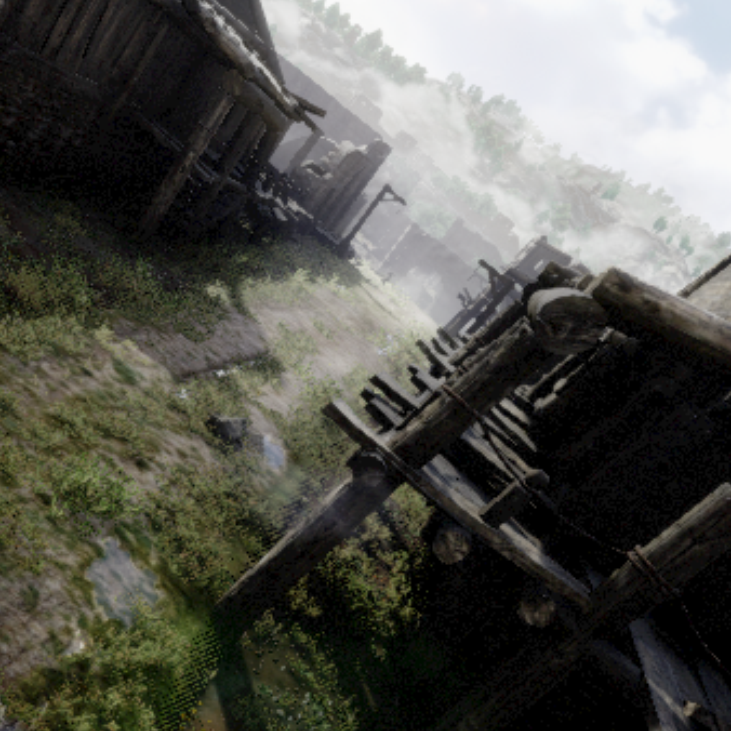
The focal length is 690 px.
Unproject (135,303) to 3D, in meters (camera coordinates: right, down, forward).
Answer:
(-4.29, -1.13, 12.80)

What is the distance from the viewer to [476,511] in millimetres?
6792

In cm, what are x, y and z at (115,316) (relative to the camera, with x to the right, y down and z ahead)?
(-438, -84, 1205)

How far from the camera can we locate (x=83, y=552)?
657 cm

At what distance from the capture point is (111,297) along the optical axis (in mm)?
12919

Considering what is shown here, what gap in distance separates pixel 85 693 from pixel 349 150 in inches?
1185

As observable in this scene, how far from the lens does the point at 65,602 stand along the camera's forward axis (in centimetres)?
590

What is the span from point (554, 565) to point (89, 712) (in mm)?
4295

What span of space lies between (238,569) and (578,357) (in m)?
11.4

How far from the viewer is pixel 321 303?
24.1m

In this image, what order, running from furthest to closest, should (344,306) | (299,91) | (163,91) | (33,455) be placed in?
(299,91), (344,306), (163,91), (33,455)

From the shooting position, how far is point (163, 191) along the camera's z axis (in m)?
16.3

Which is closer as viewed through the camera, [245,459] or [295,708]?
[295,708]

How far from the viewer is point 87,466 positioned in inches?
310

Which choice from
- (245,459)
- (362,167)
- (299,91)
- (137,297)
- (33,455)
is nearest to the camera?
(33,455)

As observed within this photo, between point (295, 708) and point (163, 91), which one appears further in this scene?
point (163, 91)

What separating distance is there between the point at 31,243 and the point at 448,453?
8.77 metres

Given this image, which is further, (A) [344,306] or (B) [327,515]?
(A) [344,306]

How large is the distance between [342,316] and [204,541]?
667 inches

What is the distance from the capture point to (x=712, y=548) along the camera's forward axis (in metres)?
6.13

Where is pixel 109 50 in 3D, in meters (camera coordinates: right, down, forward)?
(-5.48, -6.69, 14.85)

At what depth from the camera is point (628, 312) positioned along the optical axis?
6362mm

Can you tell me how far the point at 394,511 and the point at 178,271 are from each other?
7.87 m
